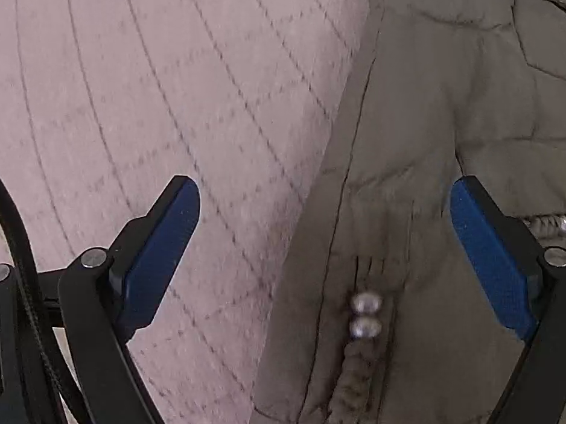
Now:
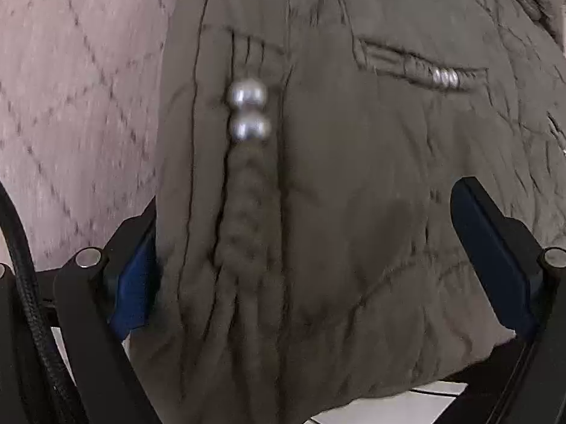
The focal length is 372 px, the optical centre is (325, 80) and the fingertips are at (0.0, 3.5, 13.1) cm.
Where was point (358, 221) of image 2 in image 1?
[450, 386]
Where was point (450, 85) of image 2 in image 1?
out of view
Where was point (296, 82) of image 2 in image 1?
[413, 282]
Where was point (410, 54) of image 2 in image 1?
[536, 217]
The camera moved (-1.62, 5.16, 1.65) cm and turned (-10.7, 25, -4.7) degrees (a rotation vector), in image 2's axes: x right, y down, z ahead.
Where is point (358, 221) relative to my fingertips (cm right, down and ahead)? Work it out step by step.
Same point in image 1: (450, 386)
Lens distortion: too large to triangulate
Estimated depth ≈ 11.6 cm
Right of the camera ≈ 1.1 cm
Down from the camera ≈ 4.6 cm
Offset = (right, down, depth) - fingertips = (1.1, 4.6, 11.6) - (0.0, 3.5, 13.1) = (1.1, 1.1, -1.5) cm
Is that point where the fingertips would close? yes
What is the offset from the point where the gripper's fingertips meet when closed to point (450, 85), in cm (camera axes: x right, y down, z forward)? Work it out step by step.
Same point in image 1: out of view, so can't triangulate
Estimated depth ≈ 17.8 cm
Right of the camera ≈ 6.2 cm
Down from the camera ≈ 0.3 cm
Offset = (right, down, depth) - fingertips = (6.2, 0.3, 17.8) - (0.0, 3.5, 13.1) = (6.2, -3.2, 4.7) cm
Is that point where the fingertips would close? no
